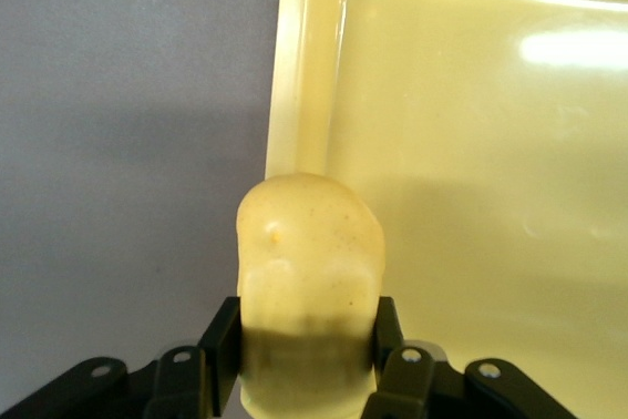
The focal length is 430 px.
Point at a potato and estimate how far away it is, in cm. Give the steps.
Pixel: (310, 273)
Edges: (241, 302), (378, 300)
Apparent size = √((378 − 241)² + (302 − 300)²) = 137 px
Physical size ≈ 4.5 cm
Distance from the camera = focal length × physical size / apparent size = 430 × 4.5 / 137 = 14.1 cm
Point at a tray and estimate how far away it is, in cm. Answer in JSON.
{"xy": [510, 182], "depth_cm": 22.1}
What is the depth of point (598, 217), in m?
0.21
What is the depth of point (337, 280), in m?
0.13
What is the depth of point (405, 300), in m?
0.24
